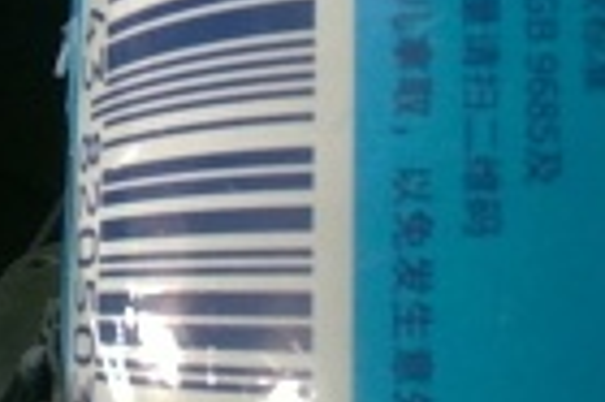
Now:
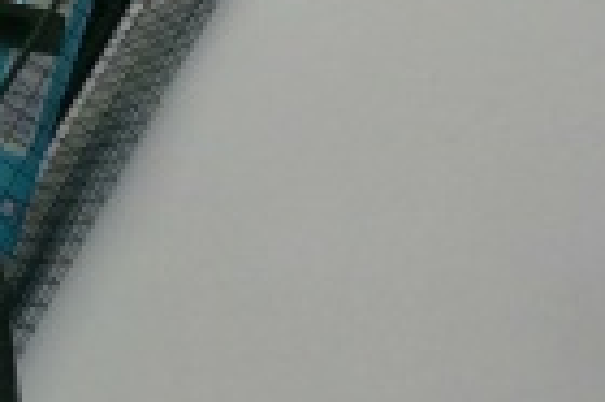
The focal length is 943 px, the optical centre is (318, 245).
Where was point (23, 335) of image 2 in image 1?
hidden
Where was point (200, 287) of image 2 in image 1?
out of view
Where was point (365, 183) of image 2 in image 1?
out of view
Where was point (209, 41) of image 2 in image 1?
hidden
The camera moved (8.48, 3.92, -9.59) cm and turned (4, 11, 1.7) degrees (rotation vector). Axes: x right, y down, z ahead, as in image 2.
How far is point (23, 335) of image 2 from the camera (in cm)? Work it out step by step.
Same point in image 1: hidden, so can't triangulate
Depth by eye ≈ 48.8 cm
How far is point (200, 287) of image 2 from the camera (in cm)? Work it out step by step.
Same point in image 1: out of view, so can't triangulate
Depth by eye ≈ 38.1 cm
